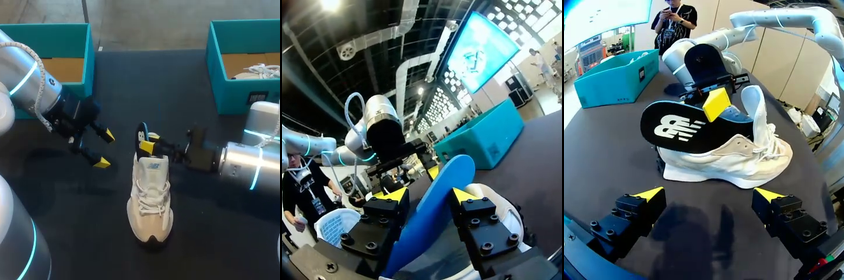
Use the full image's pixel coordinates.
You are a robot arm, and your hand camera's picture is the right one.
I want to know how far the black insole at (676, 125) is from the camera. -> 142 mm.
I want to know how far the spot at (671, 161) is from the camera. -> 196 mm.
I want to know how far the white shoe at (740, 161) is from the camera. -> 190 mm.
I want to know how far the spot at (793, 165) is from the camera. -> 275 mm.
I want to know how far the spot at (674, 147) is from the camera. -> 160 mm.
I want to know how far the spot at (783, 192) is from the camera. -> 220 mm.
